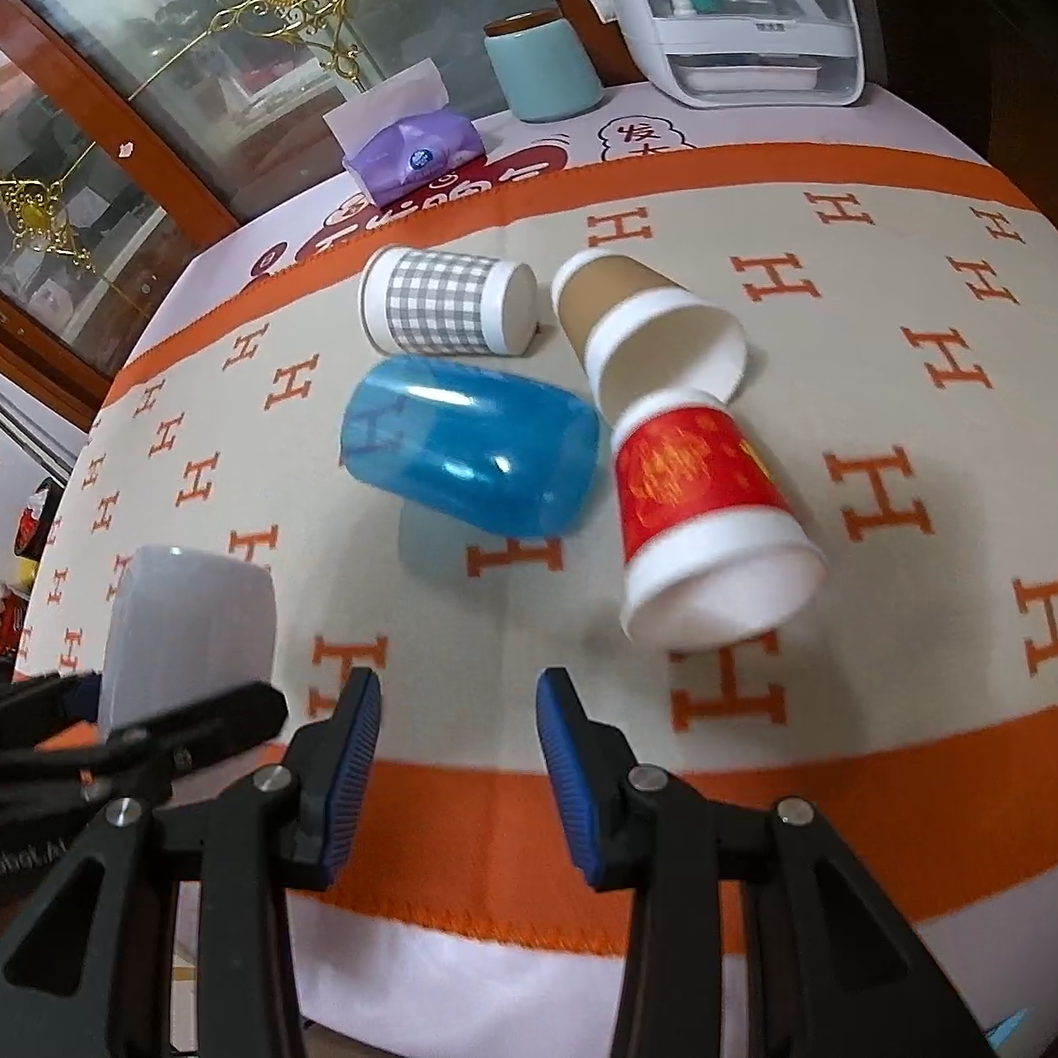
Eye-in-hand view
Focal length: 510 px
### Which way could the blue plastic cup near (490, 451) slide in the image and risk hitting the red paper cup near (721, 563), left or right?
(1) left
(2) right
(2) right

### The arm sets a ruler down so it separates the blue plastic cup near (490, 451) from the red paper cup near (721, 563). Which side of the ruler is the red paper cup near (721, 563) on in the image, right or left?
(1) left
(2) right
(2) right

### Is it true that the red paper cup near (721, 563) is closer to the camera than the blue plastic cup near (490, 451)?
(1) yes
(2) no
(1) yes

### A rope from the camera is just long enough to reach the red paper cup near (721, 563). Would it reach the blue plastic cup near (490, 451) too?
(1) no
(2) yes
(1) no

